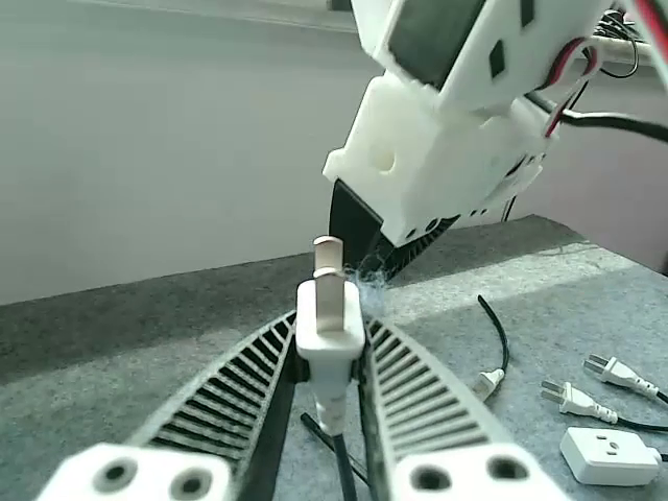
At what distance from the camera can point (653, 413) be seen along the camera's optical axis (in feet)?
1.18

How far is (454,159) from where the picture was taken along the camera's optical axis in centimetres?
14.4

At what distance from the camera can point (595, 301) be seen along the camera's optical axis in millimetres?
519

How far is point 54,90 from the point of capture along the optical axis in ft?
1.14

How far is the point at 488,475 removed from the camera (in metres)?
0.07

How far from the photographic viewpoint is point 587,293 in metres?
0.53

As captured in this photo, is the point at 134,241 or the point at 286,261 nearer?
the point at 134,241

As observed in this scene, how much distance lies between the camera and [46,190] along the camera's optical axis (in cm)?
37.5

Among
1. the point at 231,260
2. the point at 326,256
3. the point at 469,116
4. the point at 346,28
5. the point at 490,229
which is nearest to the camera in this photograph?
the point at 326,256

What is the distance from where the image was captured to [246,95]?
1.407ft

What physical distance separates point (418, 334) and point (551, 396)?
0.384 feet

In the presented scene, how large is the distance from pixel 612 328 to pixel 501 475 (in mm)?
469

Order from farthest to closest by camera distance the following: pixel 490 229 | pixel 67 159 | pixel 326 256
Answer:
pixel 490 229 > pixel 67 159 > pixel 326 256

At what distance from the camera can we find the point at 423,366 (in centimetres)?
10.1

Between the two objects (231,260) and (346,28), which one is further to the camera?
(231,260)

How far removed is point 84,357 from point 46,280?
0.287ft

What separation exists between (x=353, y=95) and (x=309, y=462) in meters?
0.36

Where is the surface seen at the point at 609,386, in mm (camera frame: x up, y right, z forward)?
(-110, 224, 385)

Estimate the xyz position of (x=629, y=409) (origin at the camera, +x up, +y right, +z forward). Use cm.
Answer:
(-12.1, 22.7, 36.2)

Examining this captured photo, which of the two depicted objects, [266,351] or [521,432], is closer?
[266,351]

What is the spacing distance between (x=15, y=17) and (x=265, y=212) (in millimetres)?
257

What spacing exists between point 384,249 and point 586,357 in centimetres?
33.7

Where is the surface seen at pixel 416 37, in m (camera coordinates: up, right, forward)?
(0.056, 0.022, 0.123)
